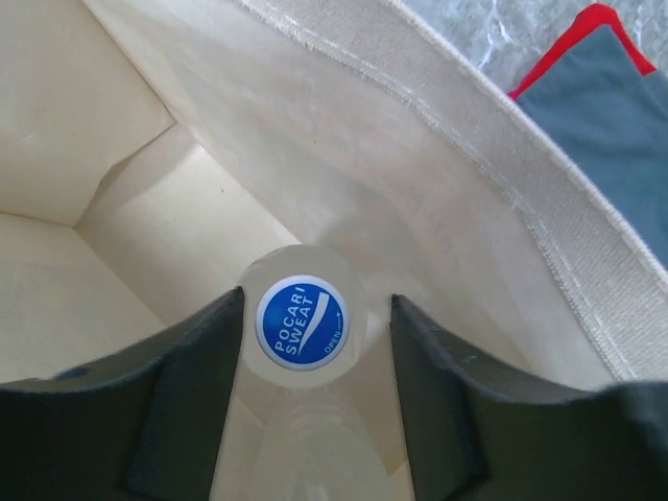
Query: Test item: indicate whether the red cloth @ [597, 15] is located left or right of the gripper.
Result: right
Query: Along the gripper's pointing direction, how far is the fingertip plane from the red cloth, in m?
Result: 0.27 meters
